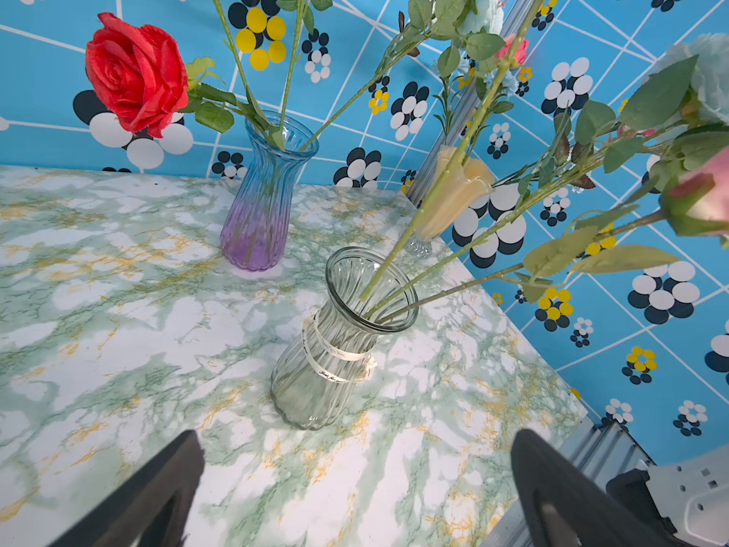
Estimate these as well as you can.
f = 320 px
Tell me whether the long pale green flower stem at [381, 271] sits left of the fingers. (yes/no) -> No
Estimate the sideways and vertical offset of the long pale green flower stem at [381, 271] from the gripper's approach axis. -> Right 3.1 centimeters, down 6.2 centimeters
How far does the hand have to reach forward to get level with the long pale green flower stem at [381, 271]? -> ~22.2 centimeters
